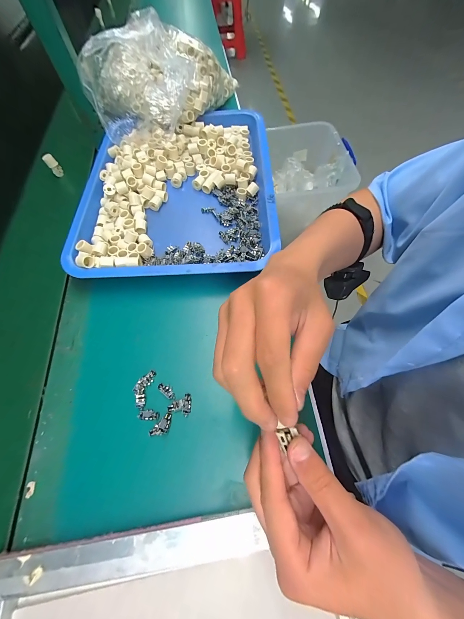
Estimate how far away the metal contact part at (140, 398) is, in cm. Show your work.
Edge pixels: (140, 388), (140, 409)
Real size ≈ 2.7 cm
Size in pixels = 409 − 388 = 21 px
Focal length ≈ 250 px
Distance = focal length × real size / size in pixels = 250 × 2.7 / 21 = 32.1 cm
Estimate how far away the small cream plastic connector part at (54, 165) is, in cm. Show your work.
Edge pixels: (44, 154), (62, 177)
Real size ≈ 6.3 cm
Size in pixels = √((62 − 44)² + (177 − 154)²) = 29 px
Distance = focal length × real size / size in pixels = 250 × 6.3 / 29 = 54.3 cm
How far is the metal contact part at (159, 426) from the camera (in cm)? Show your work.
Edge pixels: (172, 414), (150, 436)
Real size ≈ 3.7 cm
Size in pixels = √((172 − 150)² + (436 − 414)²) = 31 px
Distance = focal length × real size / size in pixels = 250 × 3.7 / 31 = 29.8 cm
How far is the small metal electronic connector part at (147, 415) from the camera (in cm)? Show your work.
Edge pixels: (138, 415), (159, 415)
Real size ≈ 2.7 cm
Size in pixels = 159 − 138 = 21 px
Distance = focal length × real size / size in pixels = 250 × 2.7 / 21 = 32.1 cm
